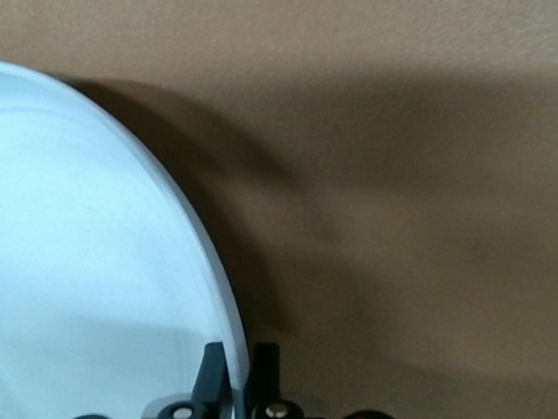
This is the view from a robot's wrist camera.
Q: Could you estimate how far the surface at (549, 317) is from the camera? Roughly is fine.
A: Its depth is about 13 centimetres.
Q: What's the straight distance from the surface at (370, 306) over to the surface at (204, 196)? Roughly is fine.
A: The distance is about 6 centimetres.
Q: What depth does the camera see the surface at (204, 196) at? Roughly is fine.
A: That's 16 centimetres.
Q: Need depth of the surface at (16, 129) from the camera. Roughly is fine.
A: The depth is 17 centimetres.
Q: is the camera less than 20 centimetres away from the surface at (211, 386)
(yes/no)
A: Yes
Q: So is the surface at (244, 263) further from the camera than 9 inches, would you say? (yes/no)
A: No
